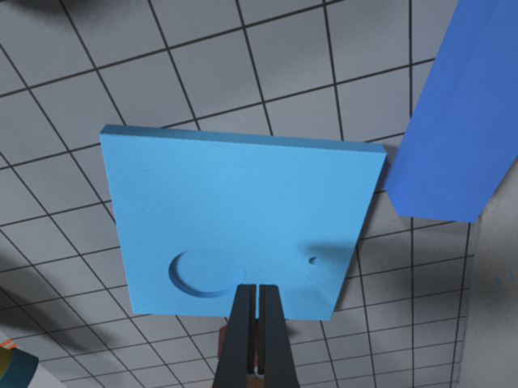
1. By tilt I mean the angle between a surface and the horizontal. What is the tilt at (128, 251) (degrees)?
0 deg.
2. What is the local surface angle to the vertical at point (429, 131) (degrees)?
0 deg.
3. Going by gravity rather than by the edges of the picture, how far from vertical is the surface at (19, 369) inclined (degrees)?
1 deg.
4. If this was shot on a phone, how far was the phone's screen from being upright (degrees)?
54 deg.
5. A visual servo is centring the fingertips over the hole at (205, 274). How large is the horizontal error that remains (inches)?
1.4 inches.
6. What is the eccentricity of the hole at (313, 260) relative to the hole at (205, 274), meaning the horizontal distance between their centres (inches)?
2.1 inches.
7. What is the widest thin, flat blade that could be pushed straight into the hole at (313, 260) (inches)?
0.2 inches.
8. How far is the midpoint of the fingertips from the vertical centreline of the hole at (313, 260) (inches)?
1.2 inches.
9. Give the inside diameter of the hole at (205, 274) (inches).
1.4 inches.
